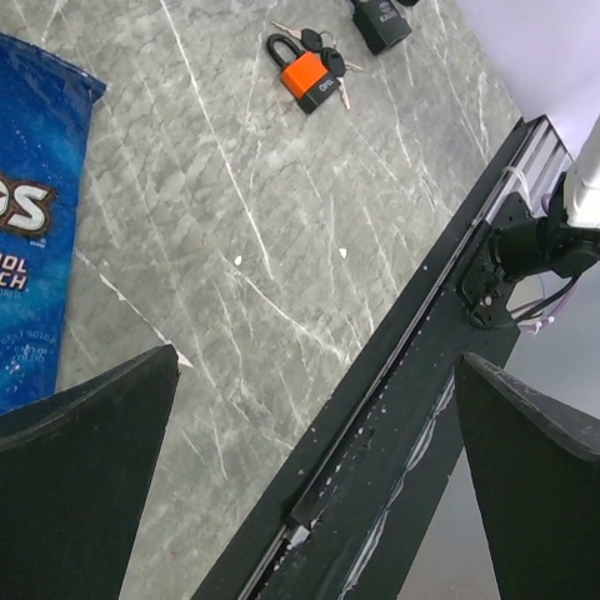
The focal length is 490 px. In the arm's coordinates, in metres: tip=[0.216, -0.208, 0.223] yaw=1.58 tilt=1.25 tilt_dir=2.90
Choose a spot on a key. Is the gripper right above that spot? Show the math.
Key: pixel (309, 38)
Spot straight below the gripper: (131, 402)
Gap right in the image ≈ 0.116 m
Gap up in the image ≈ 0.347 m
Image right, in the arm's axes = (cos(yaw), sin(yaw)) = (cos(1.58), sin(1.58)) = (-0.009, 1.000)
Image up, in the arm's axes = (-sin(yaw), cos(yaw)) = (-1.000, -0.009)
Move = gap right * image right + gap up * image up = 0.116 * (-0.009, 1.000) + 0.347 * (-1.000, -0.009) = (-0.348, 0.113) m
Goal = tip + move = (0.216, -0.208) + (-0.348, 0.113) = (-0.132, -0.095) m
Length of the move = sqrt((-0.348)^2 + 0.113^2) = 0.366 m
Lined up (within 0.02 m)? 0.366 >= 0.02, so no
